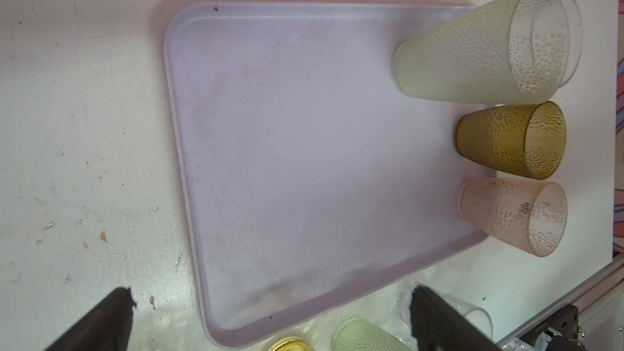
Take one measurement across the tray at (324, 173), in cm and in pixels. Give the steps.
Physical size ~ 27.4 cm
Edges: (312, 3), (355, 298)
Apparent size = sqrt((355 - 312)**2 + (298 - 3)**2) = 298 px
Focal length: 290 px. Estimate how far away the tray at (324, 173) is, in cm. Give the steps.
Distance from the camera = focal length * physical size / apparent size = 290 * 27.4 / 298 = 26.7 cm
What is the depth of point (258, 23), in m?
0.243
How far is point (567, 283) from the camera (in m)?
0.490
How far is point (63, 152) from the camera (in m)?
0.199
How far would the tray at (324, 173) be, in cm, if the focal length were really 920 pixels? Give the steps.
Distance from the camera = focal length * physical size / apparent size = 920 * 27.4 / 298 = 84.6 cm
